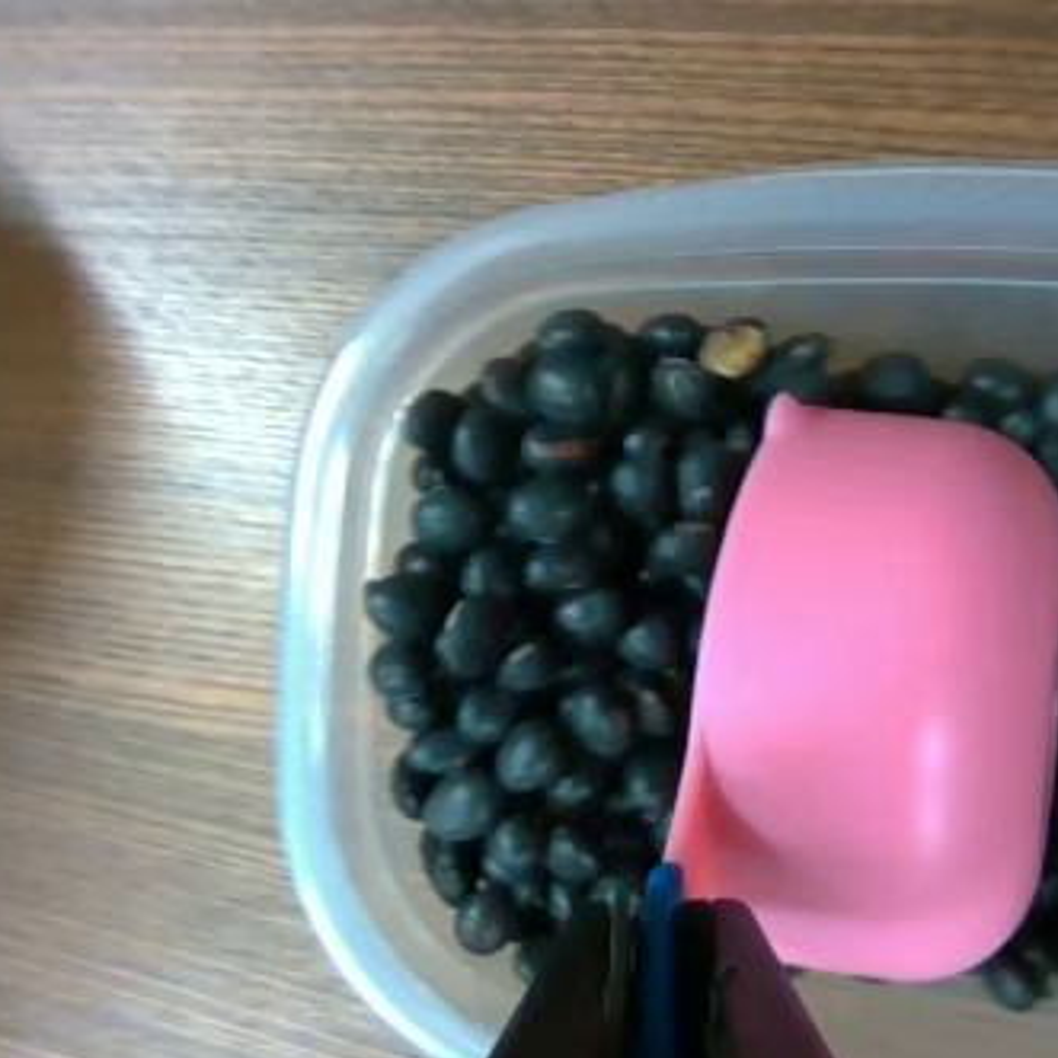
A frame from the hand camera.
Does the width of the scoop exceed 2 centimeters? Yes or no?
Answer: Yes
How long do you think the scoop is in cm? Number only.
Answer: 7.2
